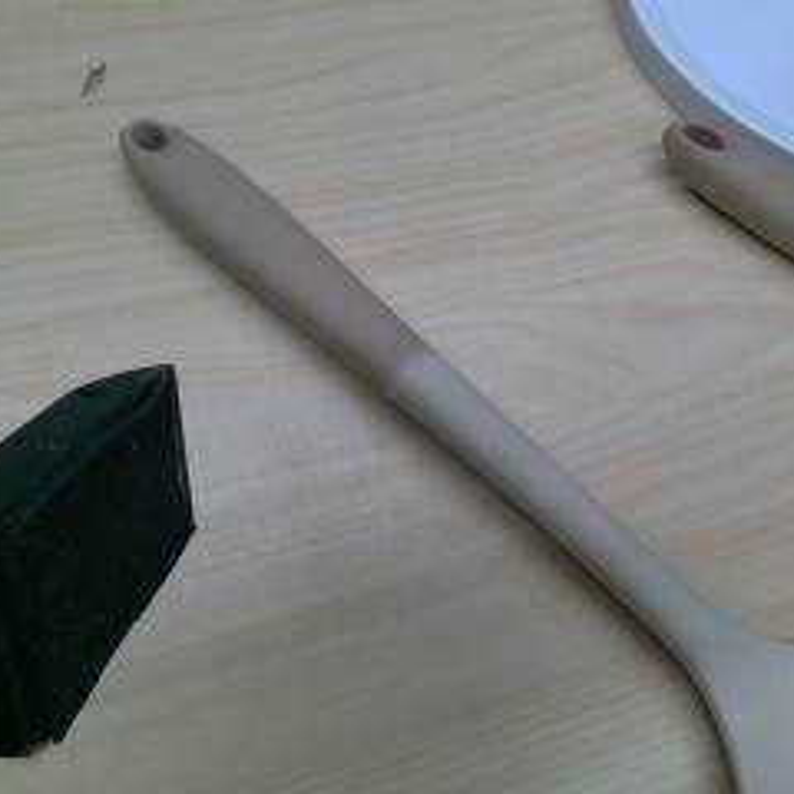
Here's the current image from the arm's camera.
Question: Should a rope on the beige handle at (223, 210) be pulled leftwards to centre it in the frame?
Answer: No.

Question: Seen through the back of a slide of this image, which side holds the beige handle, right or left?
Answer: Right.

